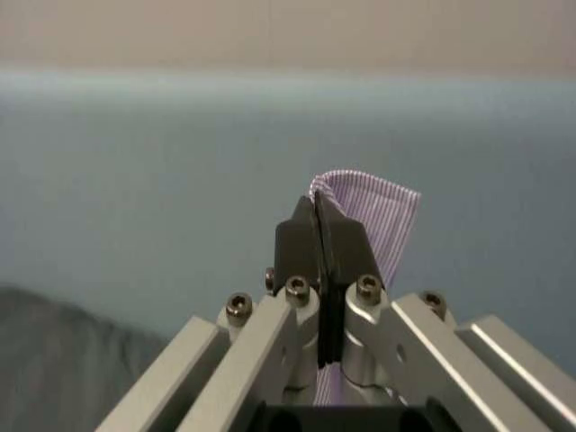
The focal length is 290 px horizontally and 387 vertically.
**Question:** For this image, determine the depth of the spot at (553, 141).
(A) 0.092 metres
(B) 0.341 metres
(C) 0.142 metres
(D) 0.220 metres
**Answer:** (B) 0.341 metres

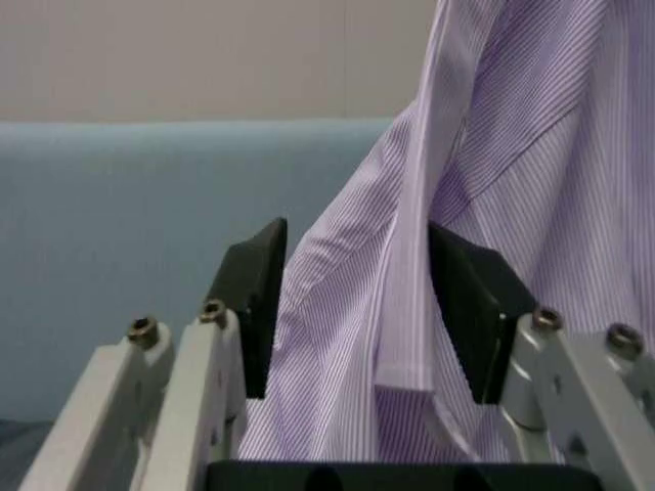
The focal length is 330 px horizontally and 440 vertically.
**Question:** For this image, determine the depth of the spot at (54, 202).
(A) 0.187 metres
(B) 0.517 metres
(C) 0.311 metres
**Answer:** (B) 0.517 metres

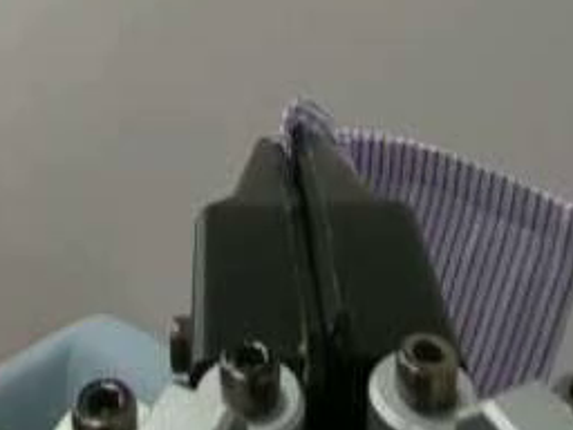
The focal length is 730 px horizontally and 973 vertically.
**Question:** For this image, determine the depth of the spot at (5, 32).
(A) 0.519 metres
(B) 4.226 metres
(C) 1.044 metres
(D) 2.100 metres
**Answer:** (D) 2.100 metres

